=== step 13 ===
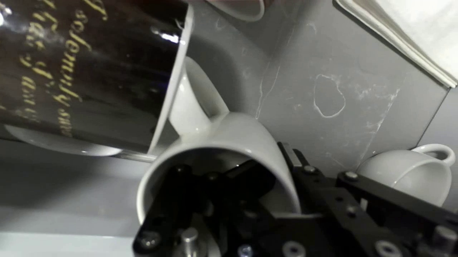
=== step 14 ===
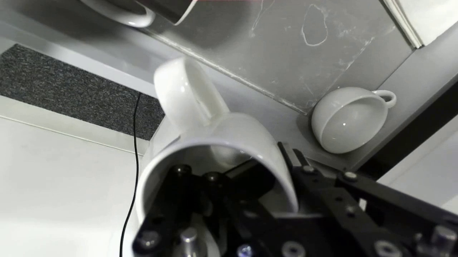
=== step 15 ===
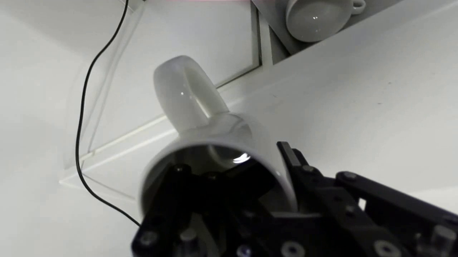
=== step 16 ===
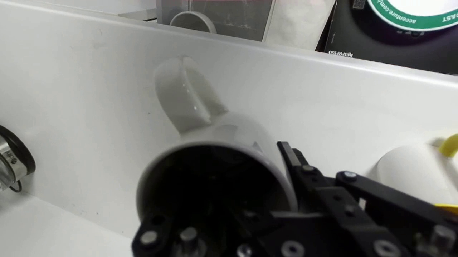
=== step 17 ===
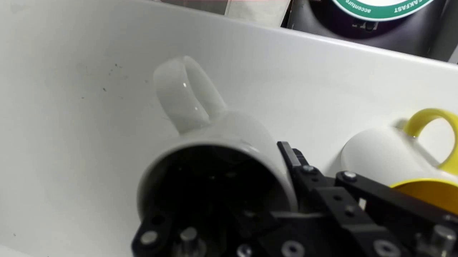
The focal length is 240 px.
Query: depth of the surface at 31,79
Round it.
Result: 0.35 m.
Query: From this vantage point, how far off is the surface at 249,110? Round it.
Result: 0.29 m.
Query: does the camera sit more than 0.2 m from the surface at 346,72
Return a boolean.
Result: True
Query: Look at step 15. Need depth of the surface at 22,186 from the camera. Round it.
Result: 0.59 m.
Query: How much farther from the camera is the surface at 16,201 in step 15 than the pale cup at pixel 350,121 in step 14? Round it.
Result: 0.20 m.
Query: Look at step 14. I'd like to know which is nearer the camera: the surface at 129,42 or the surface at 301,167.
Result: The surface at 301,167.
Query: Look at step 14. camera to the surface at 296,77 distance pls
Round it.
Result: 0.33 m.
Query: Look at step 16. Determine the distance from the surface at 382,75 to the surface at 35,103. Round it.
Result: 0.62 m.
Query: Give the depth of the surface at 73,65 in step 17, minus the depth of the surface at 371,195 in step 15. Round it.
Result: 0.21 m.
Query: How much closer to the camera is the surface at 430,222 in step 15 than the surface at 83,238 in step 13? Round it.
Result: 0.05 m.
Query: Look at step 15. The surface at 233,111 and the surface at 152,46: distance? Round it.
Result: 0.44 m.
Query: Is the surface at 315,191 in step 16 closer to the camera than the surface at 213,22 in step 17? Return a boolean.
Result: True
